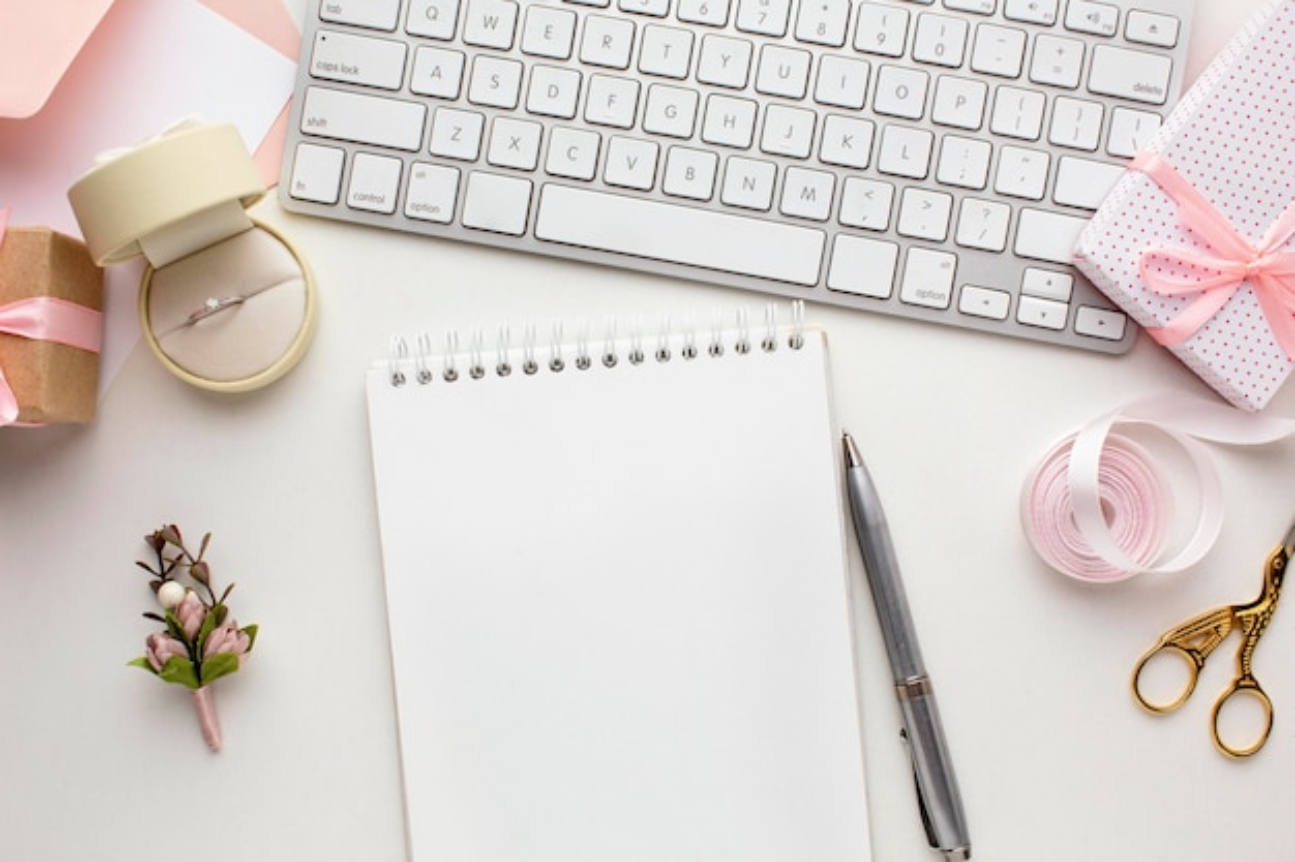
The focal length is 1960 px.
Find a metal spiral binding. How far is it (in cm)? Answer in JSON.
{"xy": [582, 346], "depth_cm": 63.1}
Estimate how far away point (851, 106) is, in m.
0.630
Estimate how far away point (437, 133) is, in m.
0.630
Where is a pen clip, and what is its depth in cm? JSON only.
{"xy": [919, 790], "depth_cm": 62.6}
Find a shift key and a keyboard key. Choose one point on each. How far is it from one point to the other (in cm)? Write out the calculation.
Shift key: at (363, 118), depth ≈ 63.1 cm
Keyboard key: at (679, 234), depth ≈ 63.0 cm
Difference across the image ≈ 10.8 cm
Depth difference = 63.1 - 63.0 = 0.1 cm
Total distance = sqrt(difference across the image^2 + depth difference^2) = sqrt(10.8^2 + 0.1^2) = 10.8 cm
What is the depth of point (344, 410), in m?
0.637
